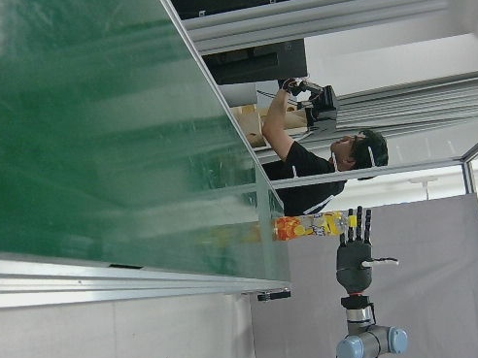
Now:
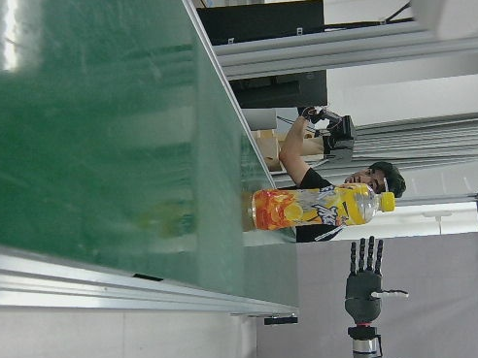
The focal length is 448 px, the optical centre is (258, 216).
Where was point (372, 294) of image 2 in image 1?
[363, 263]
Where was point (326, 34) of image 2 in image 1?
[301, 0]
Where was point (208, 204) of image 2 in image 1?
[188, 185]
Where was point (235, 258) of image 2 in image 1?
[221, 238]
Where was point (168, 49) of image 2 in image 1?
[131, 23]
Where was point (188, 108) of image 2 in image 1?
[159, 85]
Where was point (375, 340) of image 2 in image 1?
[368, 308]
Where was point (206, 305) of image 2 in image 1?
[193, 288]
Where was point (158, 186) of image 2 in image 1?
[131, 170]
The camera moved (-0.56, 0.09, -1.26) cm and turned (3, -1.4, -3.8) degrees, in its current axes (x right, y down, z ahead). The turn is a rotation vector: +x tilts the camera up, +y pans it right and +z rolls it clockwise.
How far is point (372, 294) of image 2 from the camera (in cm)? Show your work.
Same point in image 1: (363, 263)
Lens distortion: small
With the camera's turn undone = (363, 263) rotated by (-3, 1.4, 3.8) degrees = (371, 295)
Shift in x = 371 - 372 = -1 px, too small to triangulate
Estimated depth ≈ 138.0 cm
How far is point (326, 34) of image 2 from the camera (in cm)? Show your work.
Same point in image 1: (301, 0)
Lens distortion: small
With the camera's turn undone = (301, 0) rotated by (-3, 1.4, 3.8) degrees = (324, 31)
Shift in y = 31 - 34 = -3 px, too small to triangulate
Estimated depth ≈ 71.0 cm
